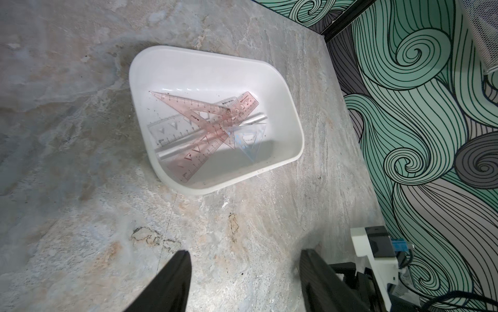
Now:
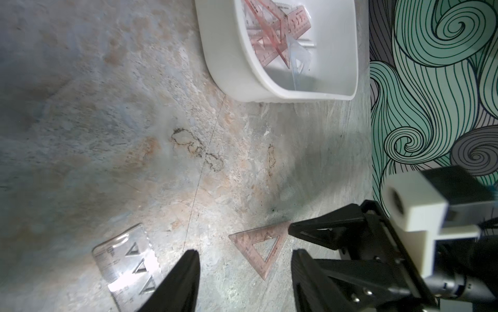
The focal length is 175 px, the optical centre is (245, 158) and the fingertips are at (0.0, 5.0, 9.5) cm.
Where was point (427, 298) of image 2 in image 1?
out of view
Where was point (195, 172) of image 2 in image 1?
[153, 259]
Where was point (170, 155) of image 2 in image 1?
[131, 251]
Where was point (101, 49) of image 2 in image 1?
[77, 193]
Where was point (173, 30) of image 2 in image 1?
[130, 159]
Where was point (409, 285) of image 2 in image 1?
out of view
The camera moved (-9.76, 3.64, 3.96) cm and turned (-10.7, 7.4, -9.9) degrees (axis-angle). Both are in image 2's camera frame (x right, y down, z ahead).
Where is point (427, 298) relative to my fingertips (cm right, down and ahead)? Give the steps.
In image 1: out of view, so can't triangulate
Depth by eye: about 14.2 cm
Right of the camera: about 14.9 cm
Down from the camera: about 10.6 cm
Offset = (right, down, depth) - fingertips = (14.9, 10.6, 14.2) - (0.0, 5.0, 9.5) = (14.9, 5.6, 4.7) cm
If I closed now, would that point be between the fingertips? no
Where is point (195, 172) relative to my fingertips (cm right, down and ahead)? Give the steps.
In image 1: (153, 259)
Lens distortion: small
Corrected for the turn = (153, 259) rotated by (10.7, -7.4, 9.9) degrees = (117, 207)
Parallax in x = 117 - 195 = -78 px
Pixels from centre = 117 - 245 = -128 px
Depth = (focal length * move right - pixels from centre * move ahead) / parallax = (175 * (-9.76) - (-128) * 3.96) / (-78) = (-1708 - (-506.88)) / (-78) = -1201.12 / (-78) = 15.4 cm
Right of the camera = (x - centre x) * depth / focal length = (195 - 245) * 15.4 / 175 = -4.4 cm
Down from the camera = (y - centre y) * depth / focal length = (172 - 158) * 15.4 / 175 = 1.2 cm
Offset = (right, down, depth) - fingertips = (-4.4, 1.2, 15.4) - (0.0, 5.0, 9.5) = (-4.4, -3.8, 5.9) cm
If I closed now, would that point be between the fingertips? no
